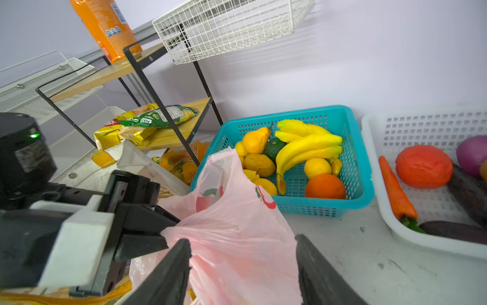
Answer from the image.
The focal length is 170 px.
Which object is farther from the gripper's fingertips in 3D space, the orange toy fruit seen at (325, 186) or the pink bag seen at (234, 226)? The orange toy fruit.
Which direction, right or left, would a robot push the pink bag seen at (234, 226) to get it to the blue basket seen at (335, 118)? Right.
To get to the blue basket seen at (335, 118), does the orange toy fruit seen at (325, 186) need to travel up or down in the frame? Up.
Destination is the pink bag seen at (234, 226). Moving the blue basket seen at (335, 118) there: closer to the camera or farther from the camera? Closer.
